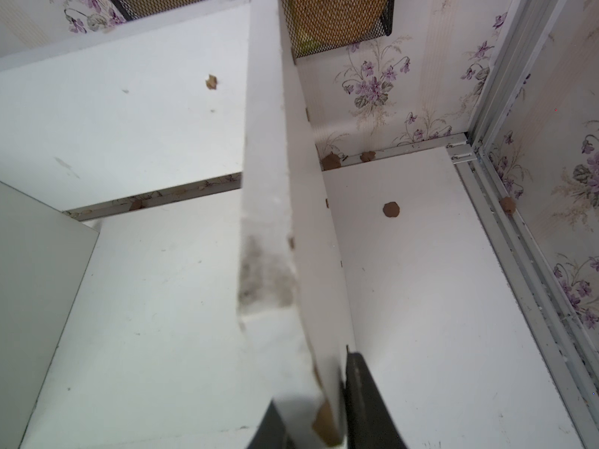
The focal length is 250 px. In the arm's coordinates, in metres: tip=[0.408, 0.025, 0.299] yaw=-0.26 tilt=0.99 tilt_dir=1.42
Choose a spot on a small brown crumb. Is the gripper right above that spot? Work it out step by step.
Small brown crumb: pixel (390, 209)
Going straight down, the gripper lands at: (336, 370)
Offset right in the picture ≈ 0.076 m
Offset up in the picture ≈ 0.245 m
Picture right, in the arm's axes = (cos(yaw), sin(yaw)) = (cos(-0.26), sin(-0.26)) = (0.966, -0.257)
Picture up, in the arm's axes = (-sin(yaw), cos(yaw)) = (0.257, 0.966)
Move = offset right × picture right + offset up × picture up = 0.076 × (0.966, -0.257) + 0.245 × (0.257, 0.966) = (0.136, 0.217) m
New position = tip + move = (0.408, 0.025) + (0.136, 0.217) = (0.544, 0.242) m
Distance to move = √(0.136² + 0.217²) = 0.256 m
Lined up (within 0.02 m)? 0.256 ≥ 0.02, so no
